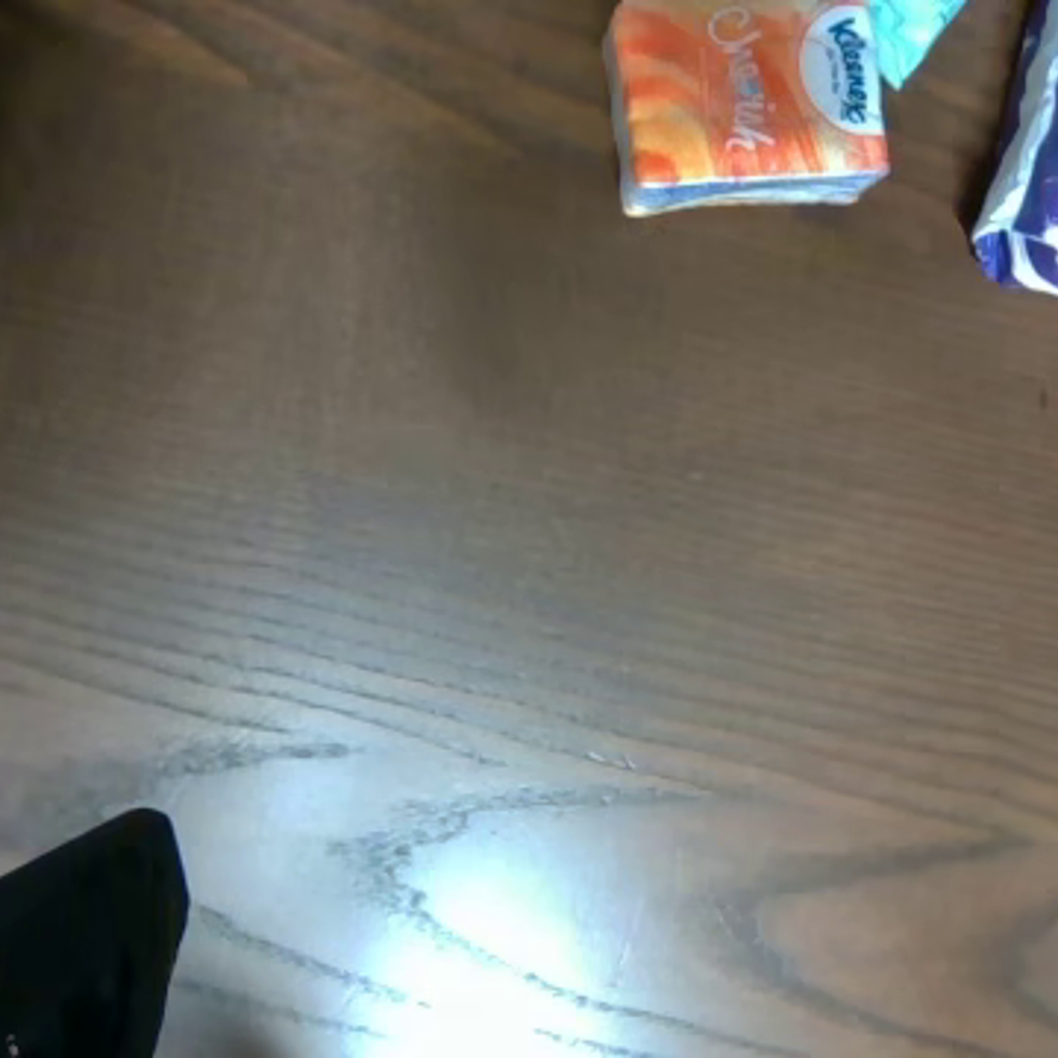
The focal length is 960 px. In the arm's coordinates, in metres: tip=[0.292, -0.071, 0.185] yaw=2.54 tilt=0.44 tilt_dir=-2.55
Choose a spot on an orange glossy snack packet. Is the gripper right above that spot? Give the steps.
Orange glossy snack packet: pixel (745, 77)
Going straight down, the gripper lands at: (515, 608)
Gap right in the picture ≈ 0.060 m
Gap up in the picture ≈ 0.148 m
Picture right, in the arm's axes = (cos(yaw), sin(yaw)) = (cos(2.54), sin(2.54)) = (-0.824, 0.566)
Picture up, in the arm's axes = (-sin(yaw), cos(yaw)) = (-0.566, -0.824)
Move = gap right × picture right + gap up × picture up = 0.060 × (-0.824, 0.566) + 0.148 × (-0.566, -0.824) = (-0.133, -0.088) m
Target = tip + move = (0.292, -0.071) + (-0.133, -0.088) = (0.159, -0.159) m
Length of the move = √((-0.133)² + (-0.088)²) = 0.159 m
Lined up (within 0.02 m)? 0.159 ≥ 0.02, so no
